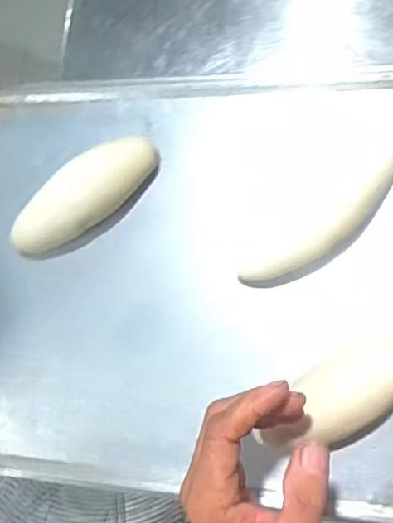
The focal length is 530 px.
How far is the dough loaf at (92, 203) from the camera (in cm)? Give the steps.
Edge pixels: (12, 246), (152, 142)
Physical size: about 14.4 cm
Apparent size = sqrt((152 - 12)^2 + (246 - 142)^2) = 174 px
Distance from the camera = focal length * physical size / apparent size = 530 * 14.4 / 174 = 43.9 cm
